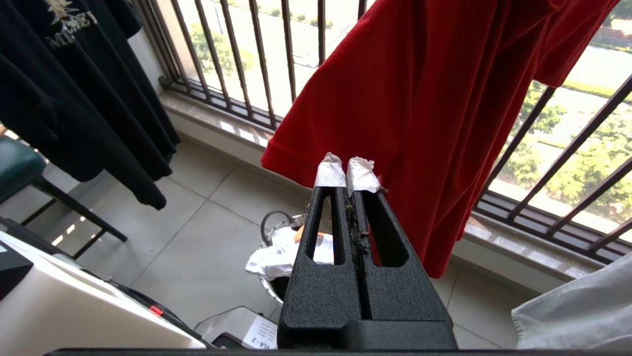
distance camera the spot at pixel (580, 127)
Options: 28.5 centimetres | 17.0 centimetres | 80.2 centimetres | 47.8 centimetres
80.2 centimetres
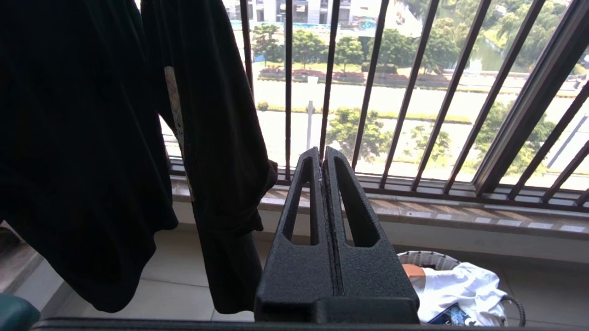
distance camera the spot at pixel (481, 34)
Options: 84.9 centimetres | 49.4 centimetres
84.9 centimetres
